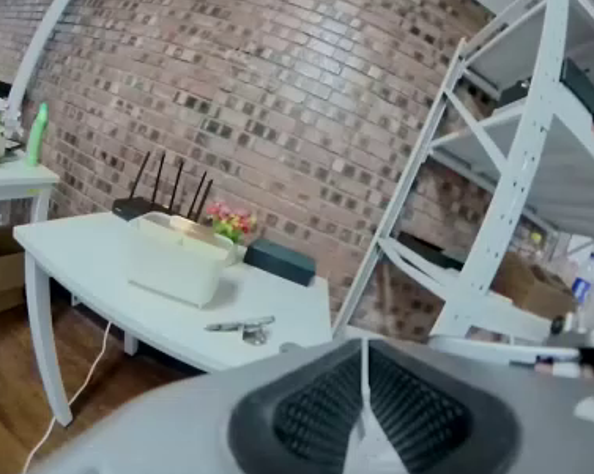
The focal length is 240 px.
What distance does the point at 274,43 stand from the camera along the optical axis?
0.81 meters

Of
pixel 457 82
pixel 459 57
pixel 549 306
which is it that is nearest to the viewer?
pixel 549 306

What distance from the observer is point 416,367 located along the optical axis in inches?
3.01

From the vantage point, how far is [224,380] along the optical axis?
0.248 ft

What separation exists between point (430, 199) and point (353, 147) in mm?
383

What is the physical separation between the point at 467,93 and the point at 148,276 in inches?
49.67

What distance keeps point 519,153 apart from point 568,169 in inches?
12.05

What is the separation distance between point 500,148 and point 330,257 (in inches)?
28.15

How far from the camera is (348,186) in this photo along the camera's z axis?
0.89m

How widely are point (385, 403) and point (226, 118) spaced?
1.01 m

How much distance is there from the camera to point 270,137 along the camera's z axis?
0.89 m

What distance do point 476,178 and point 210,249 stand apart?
0.97 meters

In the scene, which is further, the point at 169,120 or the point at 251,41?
the point at 169,120

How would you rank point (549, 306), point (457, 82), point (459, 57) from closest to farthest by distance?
point (549, 306) < point (459, 57) < point (457, 82)

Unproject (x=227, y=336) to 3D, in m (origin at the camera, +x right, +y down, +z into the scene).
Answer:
(-0.141, 0.195, 0.460)

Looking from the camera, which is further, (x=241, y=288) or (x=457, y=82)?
(x=457, y=82)

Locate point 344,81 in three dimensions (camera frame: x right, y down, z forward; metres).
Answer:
(0.163, -0.614, 0.814)

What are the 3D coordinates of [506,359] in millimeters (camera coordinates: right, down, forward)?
(124, 80, 103)

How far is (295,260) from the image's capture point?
33.10 inches

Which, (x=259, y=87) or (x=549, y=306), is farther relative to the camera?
(x=259, y=87)

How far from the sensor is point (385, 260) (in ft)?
3.03

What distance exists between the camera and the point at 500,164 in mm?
316

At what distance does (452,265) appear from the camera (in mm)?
547
